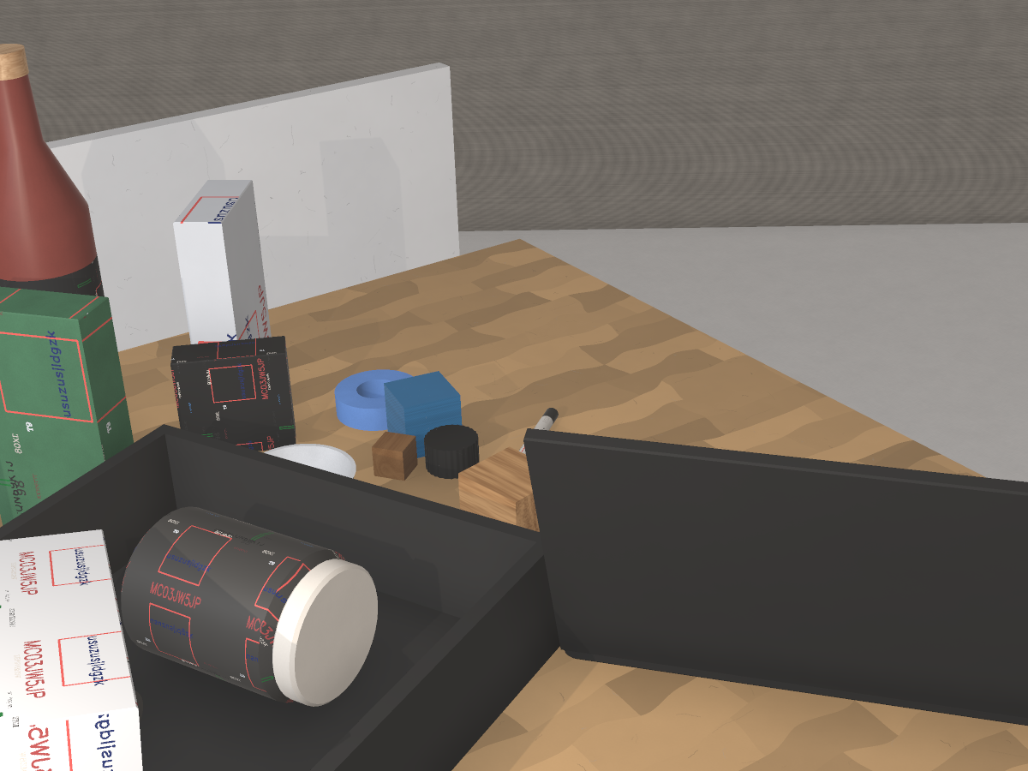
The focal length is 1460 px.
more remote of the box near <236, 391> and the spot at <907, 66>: spot at <907, 66>
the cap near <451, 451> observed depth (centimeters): 103
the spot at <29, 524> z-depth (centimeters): 87
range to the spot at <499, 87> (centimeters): 382
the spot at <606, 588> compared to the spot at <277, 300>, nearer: spot at <606, 588>
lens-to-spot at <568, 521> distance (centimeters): 76
